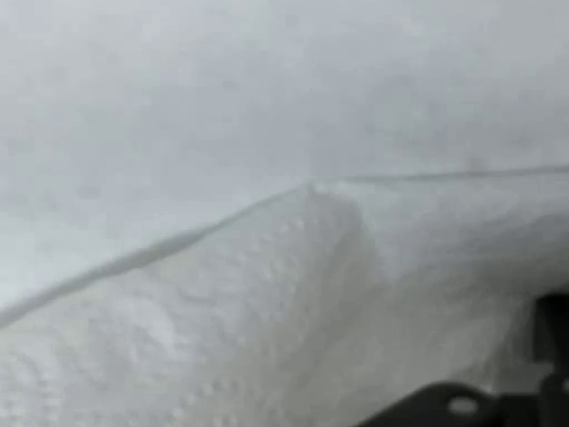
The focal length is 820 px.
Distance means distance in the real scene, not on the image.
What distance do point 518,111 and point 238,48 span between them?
4.4cm

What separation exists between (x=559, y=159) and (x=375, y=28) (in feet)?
0.136

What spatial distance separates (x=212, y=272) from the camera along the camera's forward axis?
0.149 meters

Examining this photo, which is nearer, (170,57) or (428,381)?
(170,57)

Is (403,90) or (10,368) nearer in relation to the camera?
(403,90)

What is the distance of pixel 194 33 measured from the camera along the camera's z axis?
119 millimetres

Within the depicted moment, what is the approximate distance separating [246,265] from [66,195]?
0.031 m

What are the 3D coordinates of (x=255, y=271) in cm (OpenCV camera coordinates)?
(-0.5, 1.0, 14.6)

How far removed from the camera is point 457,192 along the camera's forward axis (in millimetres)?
140

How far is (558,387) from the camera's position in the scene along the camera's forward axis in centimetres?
12.0

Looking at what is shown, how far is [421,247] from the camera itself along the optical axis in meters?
0.147

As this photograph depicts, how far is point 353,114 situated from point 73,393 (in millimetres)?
69

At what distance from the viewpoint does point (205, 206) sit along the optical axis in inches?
5.69

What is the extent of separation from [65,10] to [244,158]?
0.034 metres

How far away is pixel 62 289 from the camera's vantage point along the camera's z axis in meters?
0.162

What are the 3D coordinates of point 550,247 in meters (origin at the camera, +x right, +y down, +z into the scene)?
(0.048, 0.006, 0.145)

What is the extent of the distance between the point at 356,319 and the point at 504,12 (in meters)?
0.064

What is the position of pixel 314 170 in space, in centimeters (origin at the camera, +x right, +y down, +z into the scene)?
(0.5, -0.7, 13.8)

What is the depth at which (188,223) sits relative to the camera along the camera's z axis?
0.485 feet

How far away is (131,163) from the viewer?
0.448 ft
